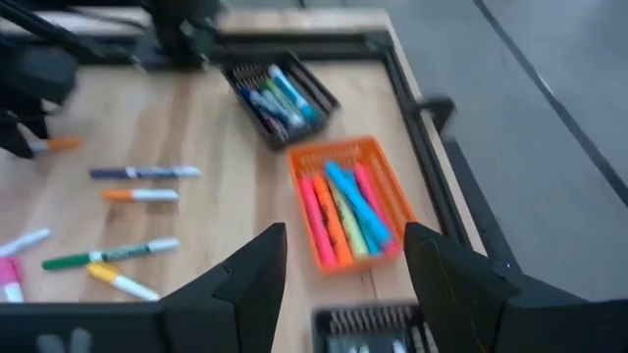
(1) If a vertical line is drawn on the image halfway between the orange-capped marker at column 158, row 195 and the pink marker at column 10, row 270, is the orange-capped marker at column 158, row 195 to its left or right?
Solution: right
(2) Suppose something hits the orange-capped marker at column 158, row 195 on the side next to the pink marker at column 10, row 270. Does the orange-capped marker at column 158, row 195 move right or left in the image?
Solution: right
